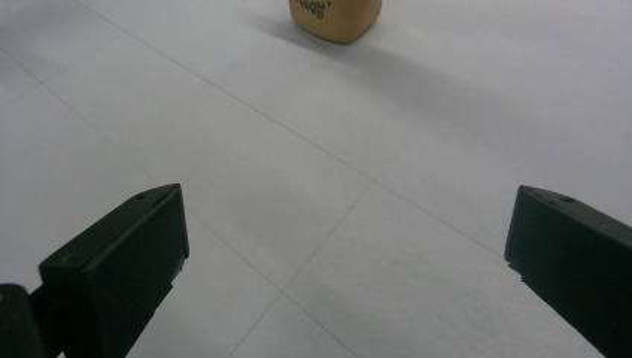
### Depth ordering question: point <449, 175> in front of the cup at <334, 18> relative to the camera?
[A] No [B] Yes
B

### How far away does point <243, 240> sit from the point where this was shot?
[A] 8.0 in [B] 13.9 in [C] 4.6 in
A

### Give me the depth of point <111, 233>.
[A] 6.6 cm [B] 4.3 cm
A

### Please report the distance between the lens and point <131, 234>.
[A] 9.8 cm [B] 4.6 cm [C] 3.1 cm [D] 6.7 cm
D

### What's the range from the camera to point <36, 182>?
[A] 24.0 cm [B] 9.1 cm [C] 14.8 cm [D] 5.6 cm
A

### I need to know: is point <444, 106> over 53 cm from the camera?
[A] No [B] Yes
A

